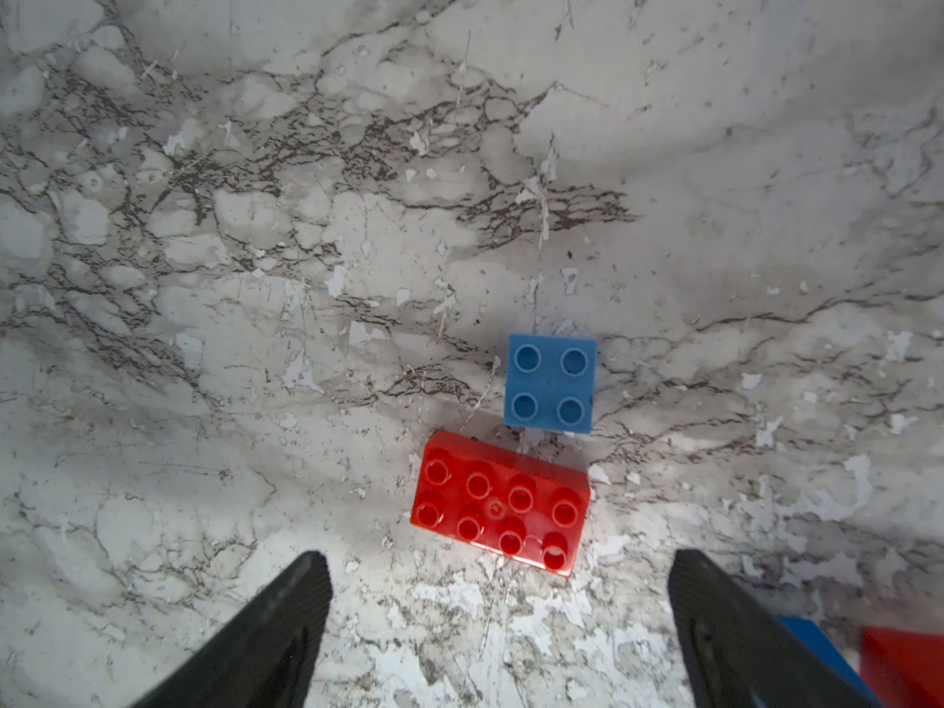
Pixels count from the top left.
Give the horizontal offset in the image from the fingertips to the long red lego brick at [508, 502]. No need to be exact.
=> For the long red lego brick at [508, 502]: 6 mm right.
Give the horizontal offset in the image from the fingertips to the small blue square brick at [551, 364]. No need to be exact.
=> For the small blue square brick at [551, 364]: 21 mm right.
How far in front of the tool tip does the long red lego brick at [508, 502] sit along the tool axis, ignoring sideways offset? No need to be exact.
=> 47 mm forward.
